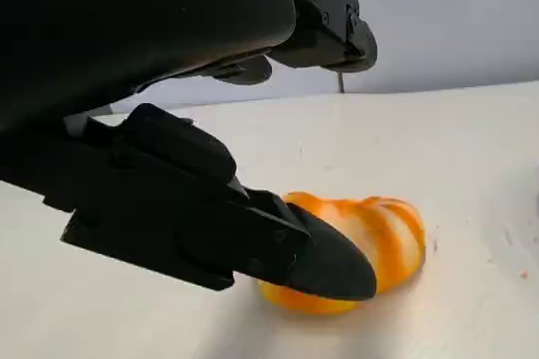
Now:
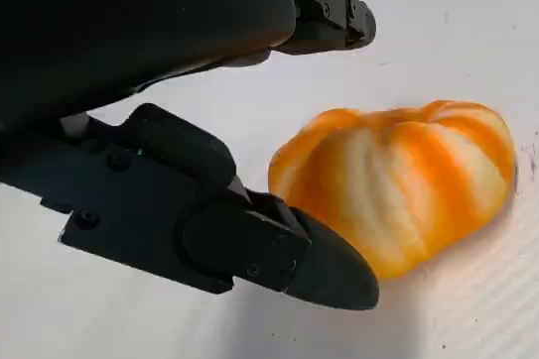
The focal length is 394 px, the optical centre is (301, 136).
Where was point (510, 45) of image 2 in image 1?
[421, 167]
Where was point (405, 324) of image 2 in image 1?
[349, 348]
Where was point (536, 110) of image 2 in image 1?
[437, 213]
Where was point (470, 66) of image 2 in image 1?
[393, 178]
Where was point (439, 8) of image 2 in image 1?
[371, 133]
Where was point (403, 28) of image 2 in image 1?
[343, 142]
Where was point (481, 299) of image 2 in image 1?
[402, 331]
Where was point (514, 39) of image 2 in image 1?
[423, 164]
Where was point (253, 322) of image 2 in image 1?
[222, 351]
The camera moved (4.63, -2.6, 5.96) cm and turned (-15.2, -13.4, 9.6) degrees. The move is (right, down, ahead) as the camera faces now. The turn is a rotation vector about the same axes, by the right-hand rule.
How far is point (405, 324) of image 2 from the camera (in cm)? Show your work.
Same point in image 1: (349, 348)
Lens distortion: small
Corrected for the turn = (349, 348) rotated by (15.2, 13.4, -9.6) degrees = (463, 219)
Disparity in y = 219 − 324 = -105 px
Pixels from centre = 219 − 136 = 83 px
Depth = (focal length × move down − pixels from centre × move ahead) / disparity = (394 × (-2.6) − 83 × 5.96) / (-105) = (-1024.4 − 494.68) / (-105) = -1519.08 / (-105) = 14.5 cm
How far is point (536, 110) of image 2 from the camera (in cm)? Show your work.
Same point in image 1: (437, 213)
Lens distortion: small
Corrected for the turn = (437, 213) rotated by (15.2, 13.4, -9.6) degrees = (553, 76)
Disparity in y = 76 − 110 = -34 px
Pixels from centre = 76 − 136 = -60 px
Depth = (focal length × move down − pixels from centre × move ahead) / disparity = (394 × (-2.6) − (-60) × 5.96) / (-34) = (-1024.4 − (-357.6)) / (-34) = -666.8 / (-34) = 19.6 cm
